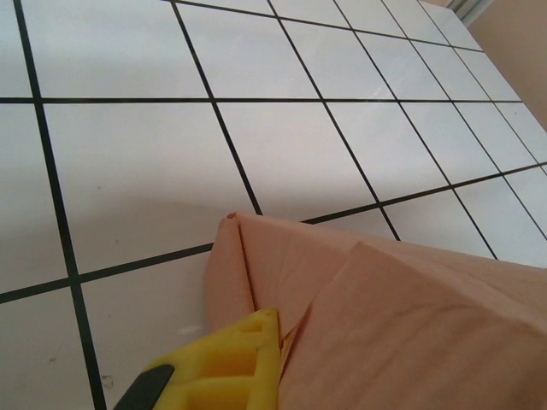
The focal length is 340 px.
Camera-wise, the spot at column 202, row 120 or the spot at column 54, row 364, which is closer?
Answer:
The spot at column 54, row 364.
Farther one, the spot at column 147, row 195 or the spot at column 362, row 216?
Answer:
The spot at column 362, row 216.
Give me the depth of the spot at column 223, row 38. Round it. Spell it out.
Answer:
Twenty-six centimetres.
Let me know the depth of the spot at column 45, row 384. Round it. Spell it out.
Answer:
Thirteen centimetres.
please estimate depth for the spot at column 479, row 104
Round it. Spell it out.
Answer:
Forty-two centimetres.
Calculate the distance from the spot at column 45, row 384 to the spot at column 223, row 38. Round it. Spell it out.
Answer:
Twenty-five centimetres.
